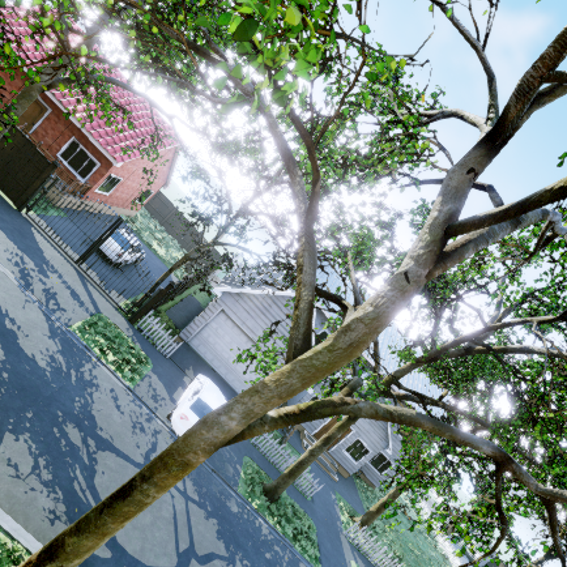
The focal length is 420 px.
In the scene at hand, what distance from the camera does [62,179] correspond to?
2081 cm

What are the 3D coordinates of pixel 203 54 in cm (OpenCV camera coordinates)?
(-140, -387, 743)

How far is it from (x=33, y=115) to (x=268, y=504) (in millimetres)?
22672

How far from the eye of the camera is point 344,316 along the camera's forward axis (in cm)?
617

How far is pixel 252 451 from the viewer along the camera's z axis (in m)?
18.2

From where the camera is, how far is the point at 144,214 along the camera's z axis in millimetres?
36733

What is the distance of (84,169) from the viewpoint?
2267cm

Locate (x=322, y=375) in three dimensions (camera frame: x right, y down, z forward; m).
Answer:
(0.46, 1.14, 5.04)

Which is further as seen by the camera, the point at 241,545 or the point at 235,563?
the point at 241,545

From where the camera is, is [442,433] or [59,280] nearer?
[442,433]

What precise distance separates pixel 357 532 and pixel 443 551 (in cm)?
2024

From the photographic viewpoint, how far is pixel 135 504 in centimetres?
509

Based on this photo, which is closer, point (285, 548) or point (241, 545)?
point (241, 545)

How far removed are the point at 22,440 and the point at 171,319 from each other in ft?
44.8

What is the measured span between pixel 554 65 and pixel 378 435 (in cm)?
2436

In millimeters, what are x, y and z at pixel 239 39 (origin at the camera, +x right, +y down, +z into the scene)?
(-220, -1172, 2129)

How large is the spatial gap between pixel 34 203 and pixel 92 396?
9.84m

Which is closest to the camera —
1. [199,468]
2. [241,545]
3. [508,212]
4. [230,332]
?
[508,212]

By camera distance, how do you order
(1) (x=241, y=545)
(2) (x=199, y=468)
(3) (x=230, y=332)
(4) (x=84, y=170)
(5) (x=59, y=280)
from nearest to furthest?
(1) (x=241, y=545) → (2) (x=199, y=468) → (5) (x=59, y=280) → (3) (x=230, y=332) → (4) (x=84, y=170)

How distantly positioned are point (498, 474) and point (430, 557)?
1170 inches

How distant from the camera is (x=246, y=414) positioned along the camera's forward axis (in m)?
5.00

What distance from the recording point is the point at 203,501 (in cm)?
1254

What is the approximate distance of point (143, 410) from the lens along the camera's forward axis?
13.7 m
